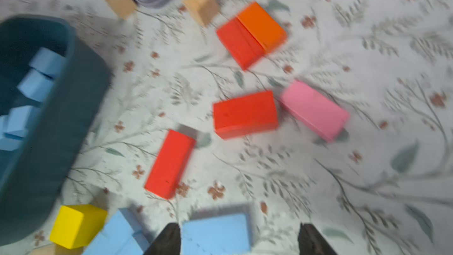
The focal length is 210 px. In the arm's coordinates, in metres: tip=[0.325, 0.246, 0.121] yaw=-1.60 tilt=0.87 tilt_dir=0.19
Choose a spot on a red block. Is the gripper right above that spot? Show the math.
Red block: pixel (173, 156)
Going straight down, the gripper lands at: (270, 222)
Gap right in the image: about -0.093 m
Gap up in the image: about 0.055 m
Image right, in the arm's axes = (cos(yaw), sin(yaw)) = (cos(-1.60), sin(-1.60)) = (-0.029, -1.000)
Image up, in the arm's axes = (-sin(yaw), cos(yaw)) = (1.000, -0.029)
Move = gap right * image right + gap up * image up = -0.093 * (-0.029, -1.000) + 0.055 * (1.000, -0.029) = (0.058, 0.091) m
New position = tip + move = (0.325, 0.246) + (0.058, 0.091) = (0.383, 0.337) m
Distance to move = sqrt(0.058^2 + 0.091^2) = 0.108 m
Lined up (within 0.02 m)? 0.108 >= 0.02, so no
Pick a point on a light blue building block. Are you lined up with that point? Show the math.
Light blue building block: pixel (47, 62)
Going straight down, the gripper lands at: (270, 222)
Gap right in the image: about -0.278 m
Gap up in the image: about 0.172 m
Image right, in the arm's axes = (cos(yaw), sin(yaw)) = (cos(-1.60), sin(-1.60)) = (-0.029, -1.000)
Image up, in the arm's axes = (-sin(yaw), cos(yaw)) = (1.000, -0.029)
Move = gap right * image right + gap up * image up = -0.278 * (-0.029, -1.000) + 0.172 * (1.000, -0.029) = (0.180, 0.273) m
New position = tip + move = (0.325, 0.246) + (0.180, 0.273) = (0.505, 0.519) m
Distance to move = sqrt(0.180^2 + 0.273^2) = 0.327 m
Lined up (within 0.02 m)? 0.327 >= 0.02, so no
